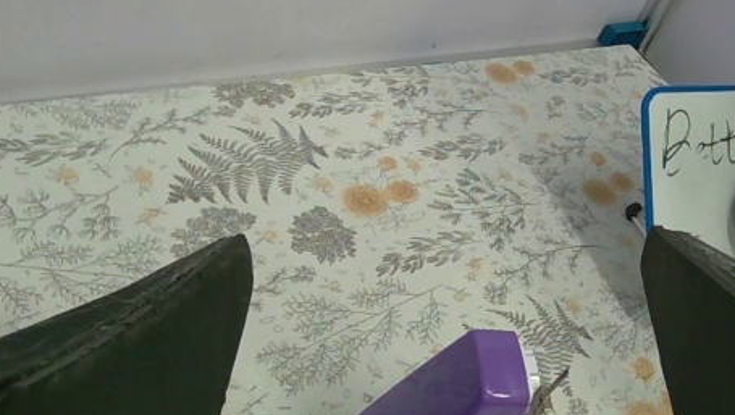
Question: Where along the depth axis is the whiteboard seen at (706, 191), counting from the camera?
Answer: ~60.3 centimetres

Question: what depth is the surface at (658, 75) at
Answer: ~91.0 centimetres

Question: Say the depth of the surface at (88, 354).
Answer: ~8.4 centimetres

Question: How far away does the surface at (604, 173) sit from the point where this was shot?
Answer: ~74.9 centimetres

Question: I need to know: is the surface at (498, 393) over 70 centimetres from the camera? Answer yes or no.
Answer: no

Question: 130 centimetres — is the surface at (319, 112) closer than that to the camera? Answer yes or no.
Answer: yes

